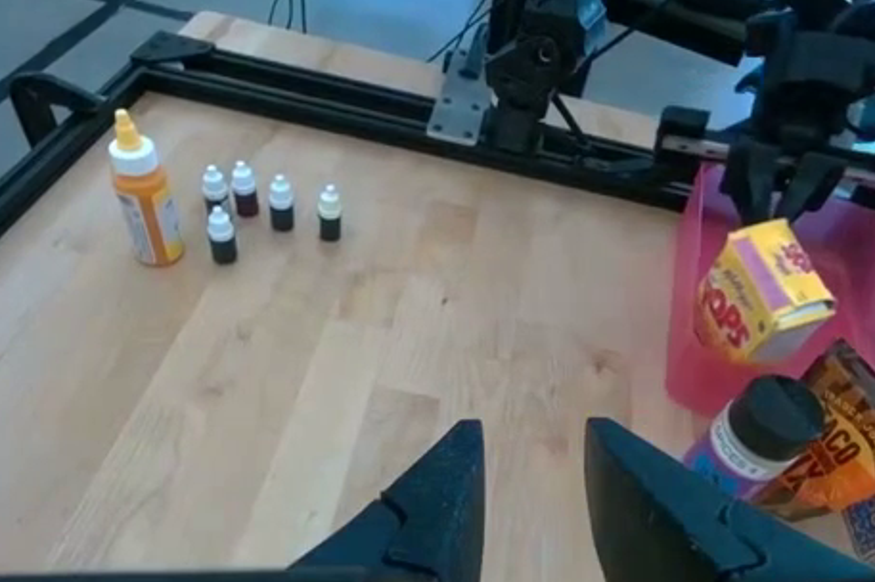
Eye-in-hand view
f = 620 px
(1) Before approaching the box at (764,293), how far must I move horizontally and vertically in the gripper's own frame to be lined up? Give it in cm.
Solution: 16.7 cm to the right, 5.2 cm down.
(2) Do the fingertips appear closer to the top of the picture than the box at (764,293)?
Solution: No.
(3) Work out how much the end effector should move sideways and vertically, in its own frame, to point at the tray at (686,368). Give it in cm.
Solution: 14.0 cm to the right, 11.9 cm down.
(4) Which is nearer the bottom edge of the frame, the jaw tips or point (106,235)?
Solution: The jaw tips.
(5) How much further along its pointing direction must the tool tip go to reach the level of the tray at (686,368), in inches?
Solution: Roughly 12.2 in.
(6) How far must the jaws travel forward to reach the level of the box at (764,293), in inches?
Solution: Roughly 10.6 in.
